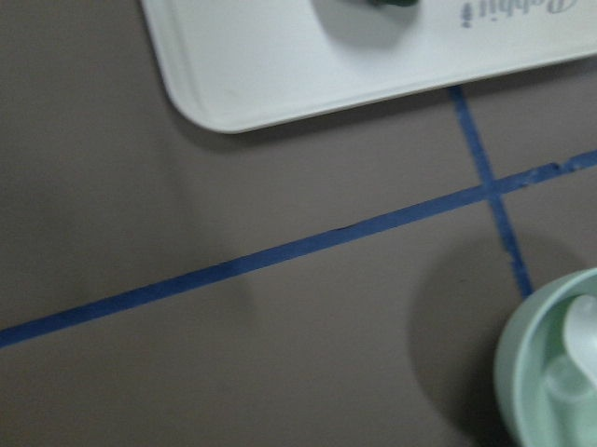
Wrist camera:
pixel column 401, row 82 distance from viewpoint	0.27 m
pixel column 155, row 55 ↔ pixel column 132, row 432 distance	0.23 m
pixel column 170, row 372 distance from viewpoint	0.26 m
depth at pixel column 170, row 184	0.26 m
pixel column 381, row 196 observed depth	0.27 m
